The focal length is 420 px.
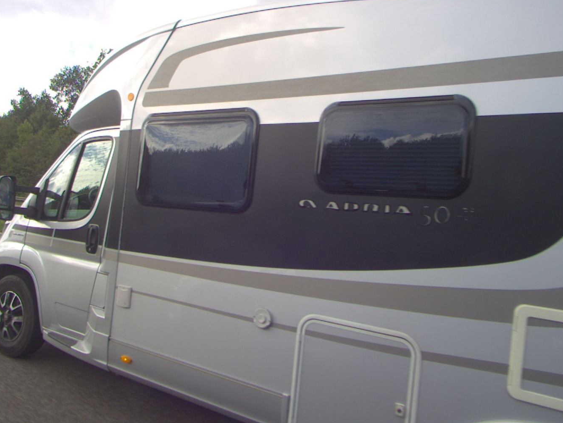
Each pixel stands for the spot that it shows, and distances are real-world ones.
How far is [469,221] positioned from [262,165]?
117 centimetres

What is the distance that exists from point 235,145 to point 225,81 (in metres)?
0.39

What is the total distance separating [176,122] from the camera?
9.74 feet

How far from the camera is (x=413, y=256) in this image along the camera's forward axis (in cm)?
202

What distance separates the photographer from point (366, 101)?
2202 mm

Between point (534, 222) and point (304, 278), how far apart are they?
3.59 ft

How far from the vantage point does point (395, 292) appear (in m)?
2.06

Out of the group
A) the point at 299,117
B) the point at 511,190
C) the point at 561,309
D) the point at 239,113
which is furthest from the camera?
the point at 239,113

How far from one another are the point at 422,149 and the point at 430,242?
42 centimetres

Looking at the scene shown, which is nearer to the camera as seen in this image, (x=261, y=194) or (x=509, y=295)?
(x=509, y=295)

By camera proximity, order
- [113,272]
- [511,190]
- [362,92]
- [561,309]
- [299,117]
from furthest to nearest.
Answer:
[113,272] → [299,117] → [362,92] → [511,190] → [561,309]

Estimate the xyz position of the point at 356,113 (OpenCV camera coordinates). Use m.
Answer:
(0.38, -0.49, 2.22)

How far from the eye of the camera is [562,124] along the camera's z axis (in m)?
1.95

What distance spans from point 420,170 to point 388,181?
16 cm

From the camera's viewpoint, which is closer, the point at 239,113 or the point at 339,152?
the point at 339,152

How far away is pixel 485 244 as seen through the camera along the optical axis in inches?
75.9

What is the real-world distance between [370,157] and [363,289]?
0.65 metres

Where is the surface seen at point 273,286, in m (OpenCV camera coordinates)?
(-0.05, 0.41, 2.37)

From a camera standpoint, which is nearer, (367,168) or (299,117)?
(367,168)

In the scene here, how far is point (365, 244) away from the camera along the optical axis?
6.97ft

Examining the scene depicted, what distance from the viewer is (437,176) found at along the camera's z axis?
201cm

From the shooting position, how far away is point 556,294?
184cm

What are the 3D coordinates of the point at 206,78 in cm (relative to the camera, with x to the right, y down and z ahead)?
(-48, -80, 262)
